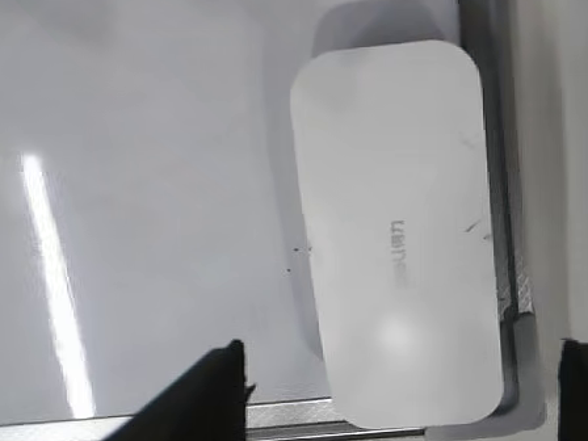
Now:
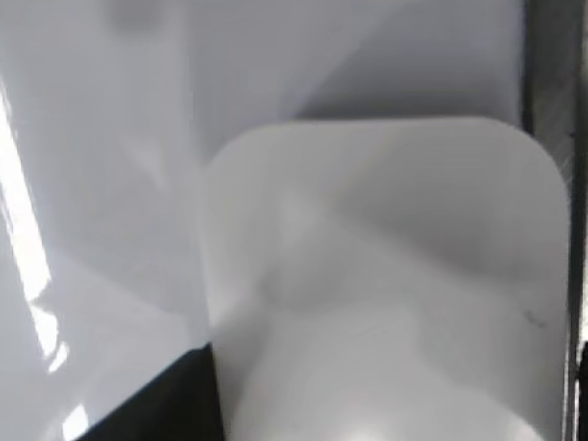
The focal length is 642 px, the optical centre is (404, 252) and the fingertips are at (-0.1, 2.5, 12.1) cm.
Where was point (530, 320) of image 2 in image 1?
[464, 144]
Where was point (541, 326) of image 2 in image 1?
[471, 147]
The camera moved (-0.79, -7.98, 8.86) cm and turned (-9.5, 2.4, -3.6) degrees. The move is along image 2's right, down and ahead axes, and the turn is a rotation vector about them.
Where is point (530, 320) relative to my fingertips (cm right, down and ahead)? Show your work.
Same point in image 1: (464, 144)
Lens distortion: small
Without the rotation = (464, 144) rotated by (9.5, -2.4, 3.6) degrees = (449, 34)
Parallax in y = 34 - 320 = -286 px
Pixels from centre = 34 - 252 = -218 px
Depth = (focal length · move down - pixels from centre · move ahead) / parallax = (642 · (-7.98) - (-218) · 8.86) / (-286) = (-5123.16 - (-1931.48)) / (-286) = -3191.68 / (-286) = 11.2 cm
Right of the camera = (x - centre x) · depth / focal length = (530 - 404) · 11.2 / 642 = 2.2 cm
Down from the camera = (y - centre y) · depth / focal length = (320 - 252) · 11.2 / 642 = 1.2 cm
From the fingertips = (right, down, depth) - fingertips = (2.2, 1.2, 11.2) - (-0.1, 2.5, 12.1) = (2.3, -1.3, -0.9) cm
Between the fingers? maybe
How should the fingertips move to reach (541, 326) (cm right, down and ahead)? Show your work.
Same point in image 1: (471, 147)
Lens distortion: small
Without the rotation = (471, 147) rotated by (9.5, -2.4, 3.6) degrees = (456, 38)
Parallax in y = 38 - 326 = -288 px
Pixels from centre = 38 - 252 = -214 px
Depth = (focal length · move down - pixels from centre · move ahead) / parallax = (642 · (-7.98) - (-214) · 8.86) / (-288) = (-5123.16 - (-1896.04)) / (-288) = -3227.12 / (-288) = 11.2 cm
Right of the camera = (x - centre x) · depth / focal length = (541 - 404) · 11.2 / 642 = 2.4 cm
Down from the camera = (y - centre y) · depth / focal length = (326 - 252) · 11.2 / 642 = 1.3 cm
From the fingertips = (right, down, depth) - fingertips = (2.4, 1.3, 11.2) - (-0.1, 2.5, 12.1) = (2.5, -1.2, -0.9) cm
Between the fingers? maybe
